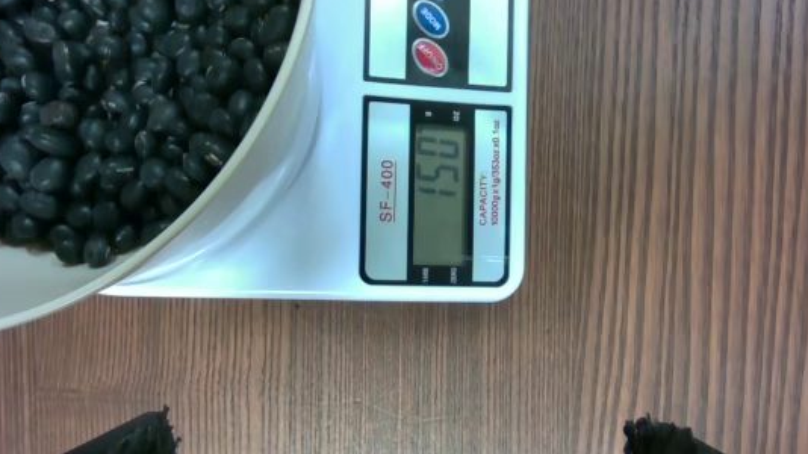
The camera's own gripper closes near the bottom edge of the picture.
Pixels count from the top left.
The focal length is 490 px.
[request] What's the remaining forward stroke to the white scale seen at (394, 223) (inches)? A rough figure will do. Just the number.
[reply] 4
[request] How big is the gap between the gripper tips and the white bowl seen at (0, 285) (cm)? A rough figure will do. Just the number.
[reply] 12
